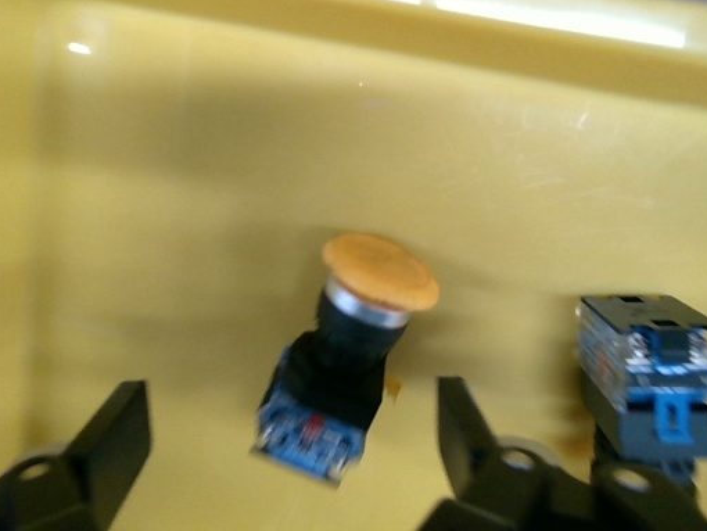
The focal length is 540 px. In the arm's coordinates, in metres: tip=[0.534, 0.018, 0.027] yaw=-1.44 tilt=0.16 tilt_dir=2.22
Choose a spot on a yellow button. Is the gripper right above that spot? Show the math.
Yellow button: at (347, 372)
Going straight down, the gripper lands at: (296, 387)
Error right in the picture ≈ 0.016 m
Error up in the picture ≈ 0.004 m
Picture right, in the arm's axes = (cos(yaw), sin(yaw)) = (cos(-1.44), sin(-1.44)) = (0.130, -0.991)
Picture up, in the arm's axes = (-sin(yaw), cos(yaw)) = (0.991, 0.130)
Move = error right × picture right + error up × picture up = 0.016 × (0.130, -0.991) + 0.004 × (0.991, 0.130) = (0.006, -0.015) m
Goal = tip + move = (0.534, 0.018) + (0.006, -0.015) = (0.540, 0.003) m
Distance to move = √(0.006² + (-0.015)²) = 0.016 m
Lined up (within 0.02 m)? 0.016 < 0.02, so yes
